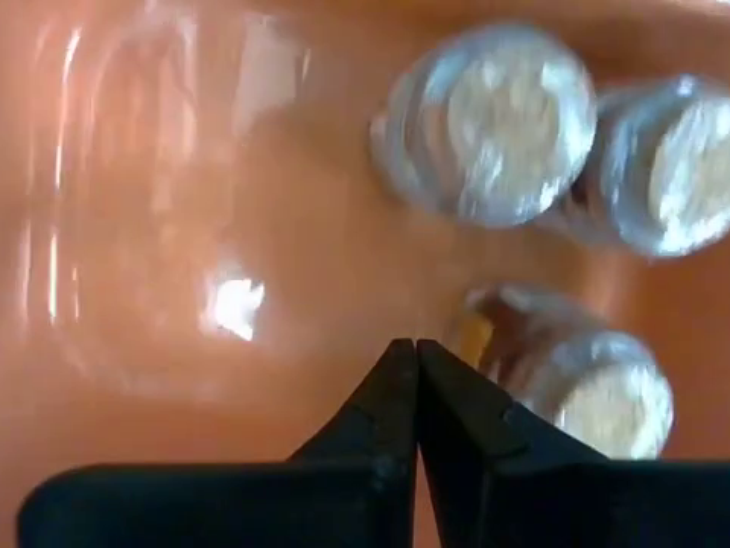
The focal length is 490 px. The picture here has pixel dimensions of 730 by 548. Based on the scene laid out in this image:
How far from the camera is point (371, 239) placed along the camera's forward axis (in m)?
0.15

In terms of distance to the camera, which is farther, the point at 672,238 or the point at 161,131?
the point at 161,131

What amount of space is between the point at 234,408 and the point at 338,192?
7.4 centimetres

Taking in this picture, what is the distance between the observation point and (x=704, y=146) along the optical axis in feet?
0.33

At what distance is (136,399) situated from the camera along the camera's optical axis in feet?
0.48

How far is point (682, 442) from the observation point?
0.13m

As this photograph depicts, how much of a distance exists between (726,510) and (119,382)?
15.0 cm

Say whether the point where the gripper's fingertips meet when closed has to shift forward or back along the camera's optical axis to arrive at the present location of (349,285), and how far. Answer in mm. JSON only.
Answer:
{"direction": "forward", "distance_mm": 47}

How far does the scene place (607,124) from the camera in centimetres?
10.1

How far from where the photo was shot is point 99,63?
13.0 cm

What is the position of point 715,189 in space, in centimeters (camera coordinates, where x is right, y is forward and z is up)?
(7.3, 10.2, 1.8)

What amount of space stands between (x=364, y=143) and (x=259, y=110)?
0.103 feet

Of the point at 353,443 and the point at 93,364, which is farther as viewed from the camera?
the point at 93,364

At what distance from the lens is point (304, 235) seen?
15.1 cm

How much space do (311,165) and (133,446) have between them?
9.4cm

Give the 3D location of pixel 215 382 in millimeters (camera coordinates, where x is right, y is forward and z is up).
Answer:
(-46, 154, -34)

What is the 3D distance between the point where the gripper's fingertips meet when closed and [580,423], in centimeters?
3.9

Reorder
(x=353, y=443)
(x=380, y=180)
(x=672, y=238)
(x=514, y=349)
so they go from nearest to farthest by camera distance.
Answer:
(x=353, y=443)
(x=672, y=238)
(x=514, y=349)
(x=380, y=180)

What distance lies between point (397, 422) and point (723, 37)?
0.11 m

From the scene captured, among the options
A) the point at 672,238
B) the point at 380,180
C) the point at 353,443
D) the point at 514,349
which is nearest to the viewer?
the point at 353,443

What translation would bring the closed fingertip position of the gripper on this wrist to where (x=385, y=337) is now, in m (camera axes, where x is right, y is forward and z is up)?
(-0.006, 0.053, -0.002)

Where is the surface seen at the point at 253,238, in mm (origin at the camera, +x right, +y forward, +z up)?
(-33, 148, 11)

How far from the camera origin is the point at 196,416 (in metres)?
0.15

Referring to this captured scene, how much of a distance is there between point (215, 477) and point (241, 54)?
0.418 feet

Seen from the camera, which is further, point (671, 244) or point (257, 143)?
point (257, 143)

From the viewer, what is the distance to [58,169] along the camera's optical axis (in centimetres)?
13.4

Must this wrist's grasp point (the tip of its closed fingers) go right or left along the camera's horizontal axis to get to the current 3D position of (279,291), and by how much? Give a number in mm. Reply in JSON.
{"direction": "left", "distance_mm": 39}
